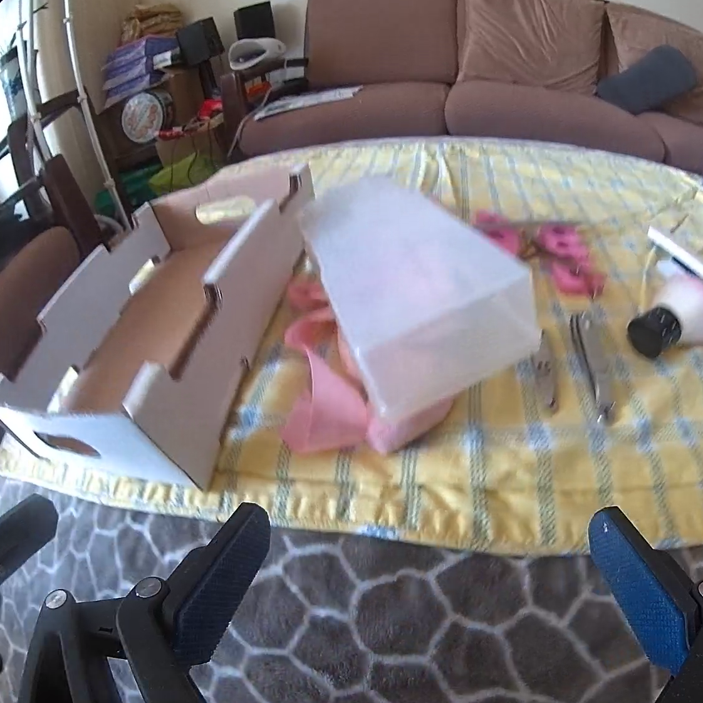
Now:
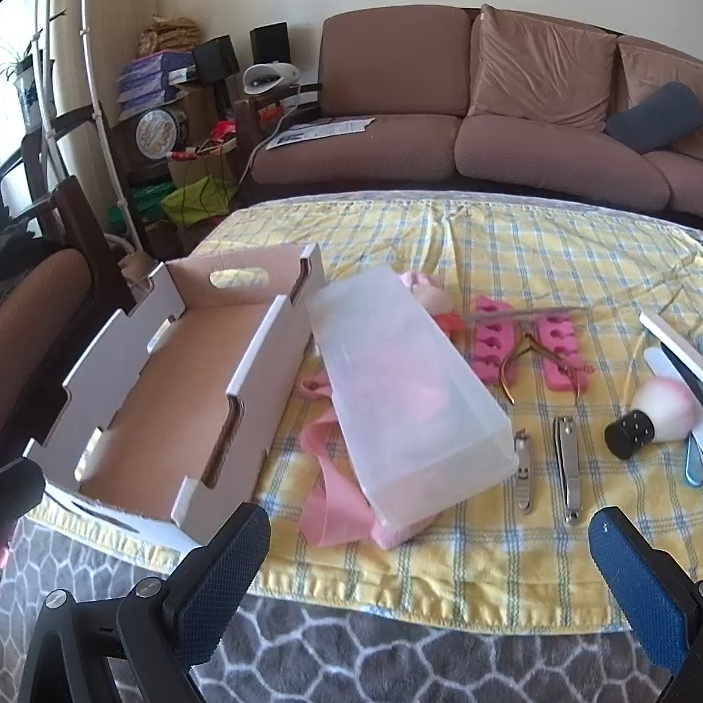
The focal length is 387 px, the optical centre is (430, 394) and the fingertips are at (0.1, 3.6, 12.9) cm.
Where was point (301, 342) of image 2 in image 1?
[291, 256]
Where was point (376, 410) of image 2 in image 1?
[373, 278]
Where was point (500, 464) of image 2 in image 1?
[519, 337]
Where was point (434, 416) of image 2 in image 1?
[439, 272]
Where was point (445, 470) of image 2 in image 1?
[456, 335]
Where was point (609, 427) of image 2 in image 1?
[633, 322]
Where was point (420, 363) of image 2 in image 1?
[420, 234]
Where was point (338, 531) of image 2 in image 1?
[327, 431]
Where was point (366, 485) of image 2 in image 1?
[360, 347]
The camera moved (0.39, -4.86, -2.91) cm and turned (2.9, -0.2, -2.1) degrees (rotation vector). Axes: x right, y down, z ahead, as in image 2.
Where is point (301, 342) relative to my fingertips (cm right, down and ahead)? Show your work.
Match in image 1: (291, 256)
Lens distortion: too large to triangulate
Depth by eye ≈ 28.3 cm
Right of the camera ≈ -9.8 cm
Down from the camera ≈ -4.0 cm
Offset = (right, down, depth) - fingertips = (-9.8, -4.0, 28.3) - (0.1, 3.6, 12.9) = (-9.9, -7.6, 15.4) cm
Between the fingers? no
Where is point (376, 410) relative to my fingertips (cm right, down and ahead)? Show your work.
Match in image 1: (373, 278)
Lens distortion: small
Corrected for the turn = (373, 278) rotated by (-2.9, 0.2, 2.1) degrees = (379, 297)
Disparity in y = 297 - 410 = -113 px
Pixels from centre = 297 - 394 = -97 px
Depth = (focal length * move down - pixels from centre * move ahead) / disparity = (387 * (-4.86) - (-97) * (-2.91)) / (-113) = (-1880.82 - 282.27) / (-113) = -2163.09 / (-113) = 19.1 cm
Right of the camera = (x - centre x) * depth / focal length = (376 - 430) * 19.1 / 387 = -2.7 cm
Down from the camera = (y - centre y) * depth / focal length = (410 - 394) * 19.1 / 387 = 0.8 cm
Offset = (right, down, depth) - fingertips = (-2.7, 0.8, 19.1) - (0.1, 3.6, 12.9) = (-2.8, -2.8, 6.2) cm
Between the fingers? no
